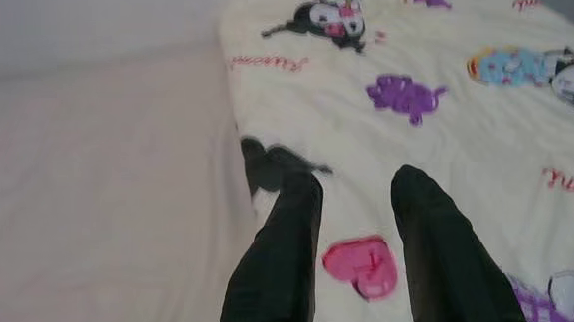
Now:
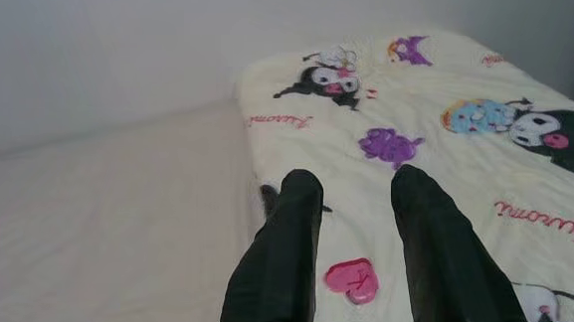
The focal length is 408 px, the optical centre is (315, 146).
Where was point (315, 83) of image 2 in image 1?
[313, 22]
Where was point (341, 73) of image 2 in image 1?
[344, 11]
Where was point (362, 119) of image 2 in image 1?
[370, 65]
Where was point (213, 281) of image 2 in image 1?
[176, 256]
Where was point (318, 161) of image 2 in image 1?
[316, 110]
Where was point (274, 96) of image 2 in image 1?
[262, 35]
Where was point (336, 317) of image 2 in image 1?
[340, 317]
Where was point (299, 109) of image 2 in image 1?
[293, 51]
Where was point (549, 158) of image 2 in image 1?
out of view
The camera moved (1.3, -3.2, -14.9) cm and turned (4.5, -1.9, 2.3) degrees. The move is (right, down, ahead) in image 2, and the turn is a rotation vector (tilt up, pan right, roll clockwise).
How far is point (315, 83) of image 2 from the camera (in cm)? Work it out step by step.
Match in image 1: (313, 22)
Lens distortion: small
Without the rotation = (313, 22) rotated by (-4.5, 1.9, -2.3) degrees = (322, 56)
Disparity in y = 56 − 83 = -27 px
Pixels from centre = 56 − 146 = -90 px
Depth = (focal length × move down − pixels from centre × move ahead) ÷ disparity = (408 × (-3.2) − (-90) × (-14.9)) ÷ (-27) = (-1305.6 − 1341) ÷ (-27) = -2646.6 ÷ (-27) = 98.0 cm
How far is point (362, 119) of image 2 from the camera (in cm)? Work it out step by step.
Match in image 1: (370, 65)
Lens distortion: small
Without the rotation = (370, 65) rotated by (-4.5, 1.9, -2.3) degrees = (380, 95)
Disparity in y = 95 − 119 = -24 px
Pixels from centre = 95 − 146 = -51 px
Depth = (focal length × move down − pixels from centre × move ahead) ÷ disparity = (408 × (-3.2) − (-51) × (-14.9)) ÷ (-24) = (-1305.6 − 759.9) ÷ (-24) = -2065.5 ÷ (-24) = 86.1 cm
